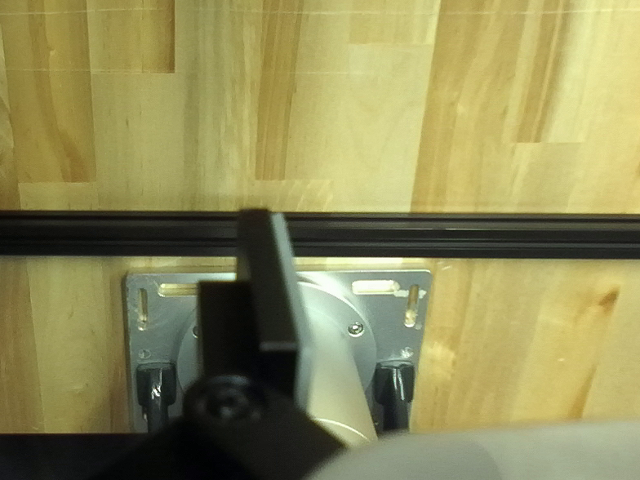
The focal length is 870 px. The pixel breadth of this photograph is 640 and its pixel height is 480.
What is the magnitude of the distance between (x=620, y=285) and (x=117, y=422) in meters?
0.34

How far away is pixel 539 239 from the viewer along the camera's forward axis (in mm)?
539

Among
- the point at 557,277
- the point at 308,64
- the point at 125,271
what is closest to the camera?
the point at 308,64

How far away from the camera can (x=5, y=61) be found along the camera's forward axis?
444mm

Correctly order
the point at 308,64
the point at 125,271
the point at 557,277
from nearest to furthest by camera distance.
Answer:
the point at 308,64
the point at 125,271
the point at 557,277

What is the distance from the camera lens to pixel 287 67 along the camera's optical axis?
0.47 m

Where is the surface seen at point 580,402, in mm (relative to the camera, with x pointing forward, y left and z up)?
(620, -171, -110)

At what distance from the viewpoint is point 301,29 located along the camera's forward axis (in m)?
0.46

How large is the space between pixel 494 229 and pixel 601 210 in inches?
2.55

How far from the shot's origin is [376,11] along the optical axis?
1.521 ft

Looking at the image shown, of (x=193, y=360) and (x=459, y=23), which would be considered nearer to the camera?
(x=459, y=23)

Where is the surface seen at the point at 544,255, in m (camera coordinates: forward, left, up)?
(0.548, -0.130, -0.009)

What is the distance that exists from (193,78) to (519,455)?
411 mm

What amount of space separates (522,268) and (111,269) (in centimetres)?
25.1

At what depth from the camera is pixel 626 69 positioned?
50.2 centimetres

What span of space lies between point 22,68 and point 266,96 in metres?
0.13

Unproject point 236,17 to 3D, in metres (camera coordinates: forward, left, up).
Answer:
(0.453, 0.045, 0.116)

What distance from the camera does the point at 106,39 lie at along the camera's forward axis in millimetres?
448

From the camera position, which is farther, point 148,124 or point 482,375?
point 482,375

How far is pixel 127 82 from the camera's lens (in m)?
0.46

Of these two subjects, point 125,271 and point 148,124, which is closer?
point 148,124

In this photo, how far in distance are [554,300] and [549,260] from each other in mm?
30

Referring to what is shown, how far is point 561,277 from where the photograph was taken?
565 mm
